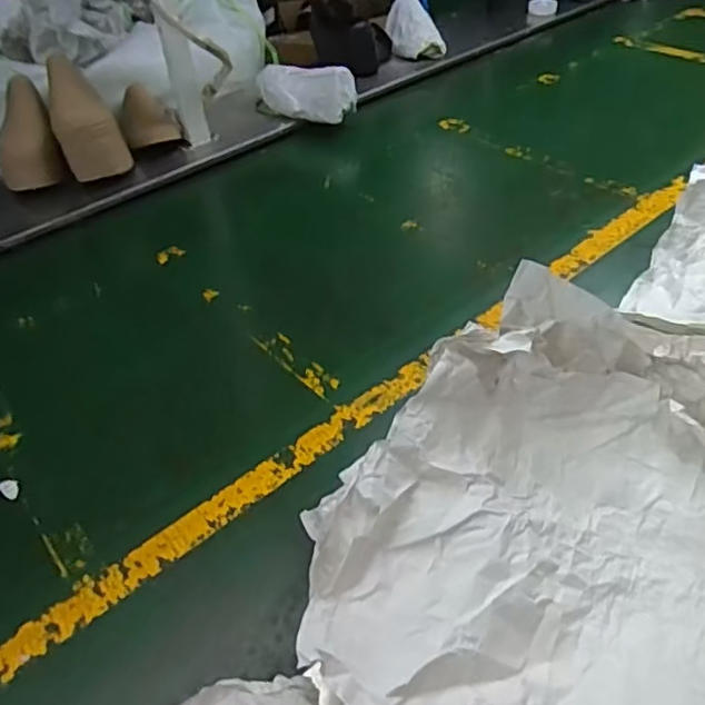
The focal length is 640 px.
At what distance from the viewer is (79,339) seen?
77.9 cm

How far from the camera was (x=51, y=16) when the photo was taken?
3.928 ft

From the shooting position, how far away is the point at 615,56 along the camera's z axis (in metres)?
1.402

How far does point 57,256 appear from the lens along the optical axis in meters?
0.962

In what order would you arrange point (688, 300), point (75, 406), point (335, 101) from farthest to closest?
point (335, 101) > point (75, 406) > point (688, 300)

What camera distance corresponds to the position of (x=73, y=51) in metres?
1.156

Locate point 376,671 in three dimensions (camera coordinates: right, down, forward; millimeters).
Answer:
(15, 203, 405)

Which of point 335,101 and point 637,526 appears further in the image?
point 335,101

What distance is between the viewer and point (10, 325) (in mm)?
815

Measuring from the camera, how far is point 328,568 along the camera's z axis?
451mm

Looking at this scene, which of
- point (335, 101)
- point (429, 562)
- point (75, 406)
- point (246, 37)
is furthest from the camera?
point (246, 37)

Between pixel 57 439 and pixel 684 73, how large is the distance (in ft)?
4.516

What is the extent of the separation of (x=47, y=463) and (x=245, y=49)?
0.929 meters

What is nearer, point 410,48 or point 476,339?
point 476,339

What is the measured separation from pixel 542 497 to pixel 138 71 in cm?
103.9

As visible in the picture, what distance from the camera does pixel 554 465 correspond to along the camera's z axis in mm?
514

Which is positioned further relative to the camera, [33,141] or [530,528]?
[33,141]

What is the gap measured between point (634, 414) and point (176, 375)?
26.64 inches

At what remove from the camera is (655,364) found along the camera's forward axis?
537 mm

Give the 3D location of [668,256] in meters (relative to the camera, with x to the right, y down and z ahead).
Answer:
(0.370, -0.112, 0.743)

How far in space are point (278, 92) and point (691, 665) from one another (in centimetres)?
107.0

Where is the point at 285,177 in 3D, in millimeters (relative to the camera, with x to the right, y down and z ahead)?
(-123, -319, 1159)

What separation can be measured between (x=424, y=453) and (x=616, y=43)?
52.25 inches
